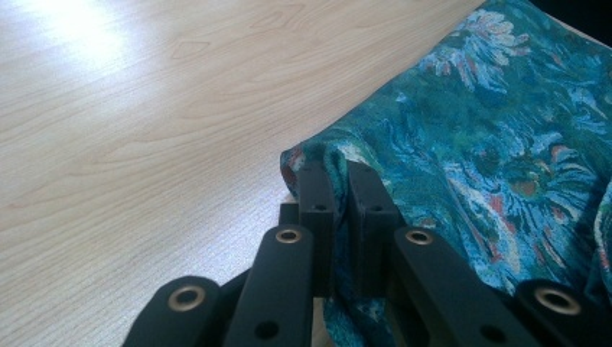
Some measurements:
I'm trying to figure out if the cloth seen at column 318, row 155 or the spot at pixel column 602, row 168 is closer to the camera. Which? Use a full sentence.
Weighing the cloth seen at column 318, row 155 against the spot at pixel column 602, row 168 for camera distance, the nearer is the cloth seen at column 318, row 155.

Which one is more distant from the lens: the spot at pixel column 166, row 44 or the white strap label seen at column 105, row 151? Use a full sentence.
I don't see any white strap label in this image.

